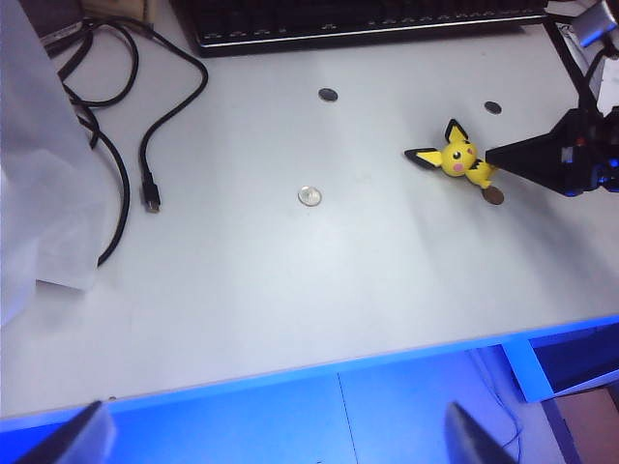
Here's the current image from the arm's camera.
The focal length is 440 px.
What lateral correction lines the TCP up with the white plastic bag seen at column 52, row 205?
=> 6.1 inches left, approximately.
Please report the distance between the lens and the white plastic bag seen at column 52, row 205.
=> Looks like 10.7 inches.
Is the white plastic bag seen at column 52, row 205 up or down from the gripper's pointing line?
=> It's down.
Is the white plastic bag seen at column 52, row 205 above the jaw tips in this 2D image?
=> Yes.
